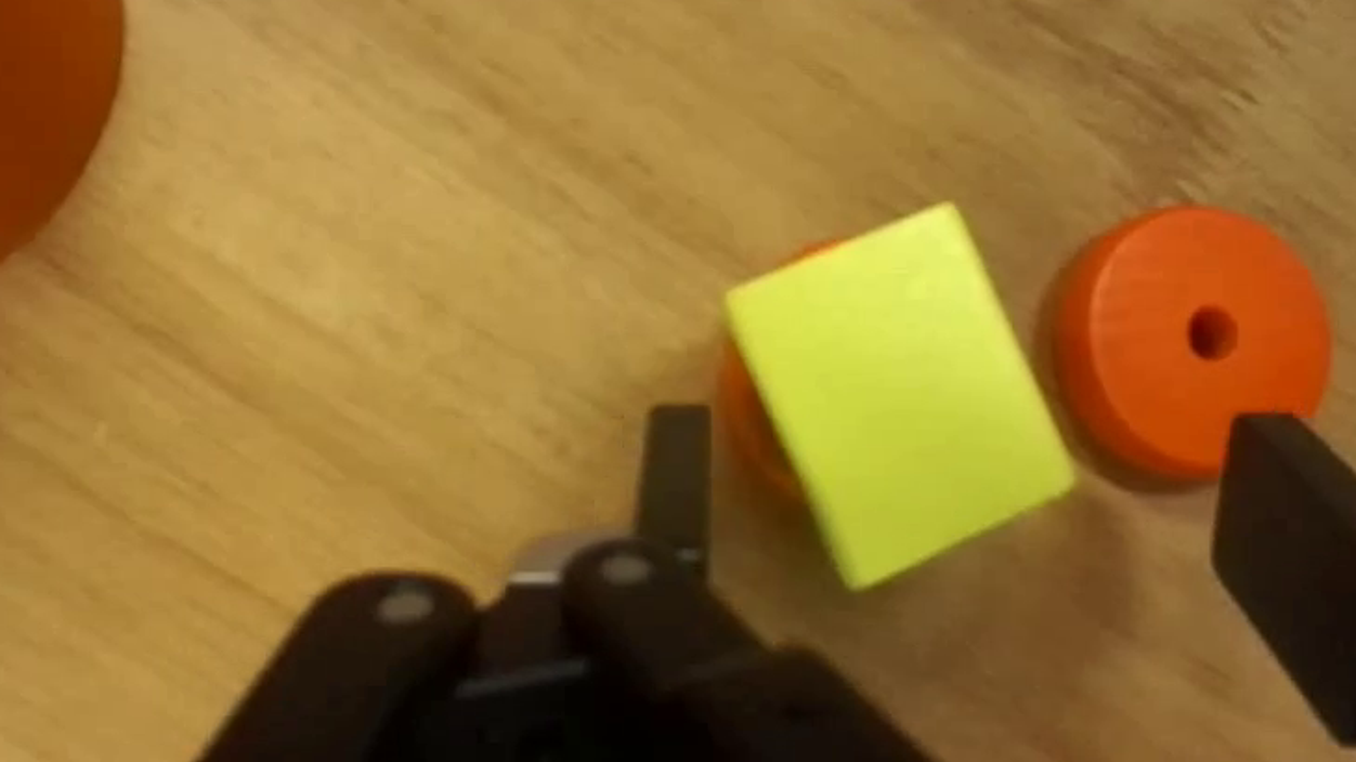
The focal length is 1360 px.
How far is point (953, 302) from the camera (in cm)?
14.5
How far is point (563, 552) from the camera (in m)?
0.169
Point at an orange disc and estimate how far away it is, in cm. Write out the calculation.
Pixel: (1197, 326)
Opposite edges: (1074, 411), (1302, 262)
Size in the image = √((1302 − 1074)² + (411 − 262)²) = 272 px
True size ≈ 3.8 cm
Distance from the camera = focal length × true size ÷ size in the image = 1360 × 3.8 ÷ 272 = 19.0 cm
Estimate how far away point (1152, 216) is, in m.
0.185
